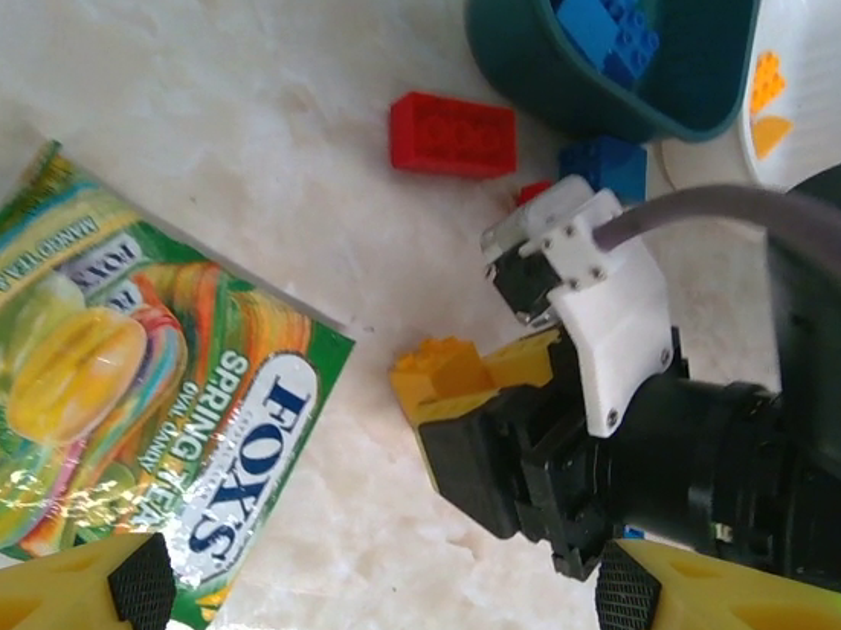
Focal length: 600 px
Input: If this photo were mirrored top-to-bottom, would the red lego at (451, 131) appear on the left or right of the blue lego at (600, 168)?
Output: left
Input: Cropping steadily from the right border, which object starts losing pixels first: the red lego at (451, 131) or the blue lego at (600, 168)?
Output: the blue lego
